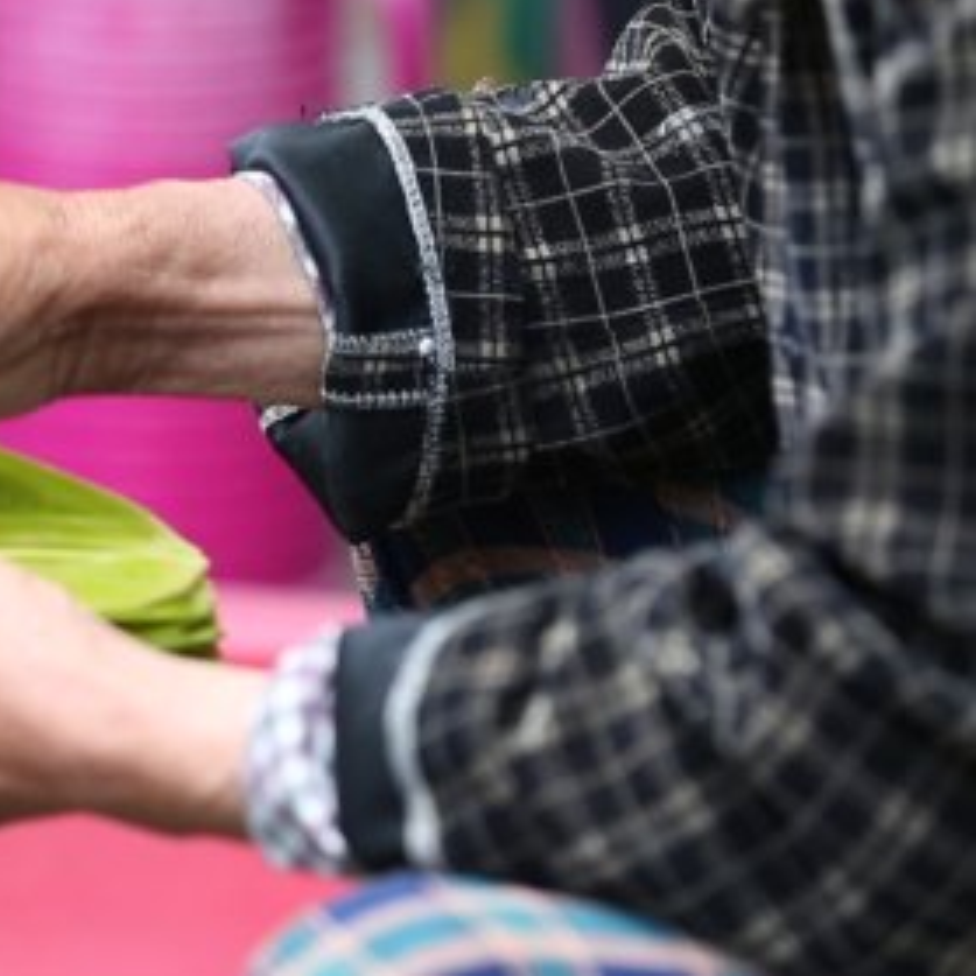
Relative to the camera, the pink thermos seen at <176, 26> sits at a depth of 2.7 meters.
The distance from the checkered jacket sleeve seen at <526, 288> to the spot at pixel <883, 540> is 0.3 meters.
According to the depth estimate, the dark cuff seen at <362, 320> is 1.7 meters from the camera.
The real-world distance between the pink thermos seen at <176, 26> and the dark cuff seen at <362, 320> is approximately 1.0 meters.
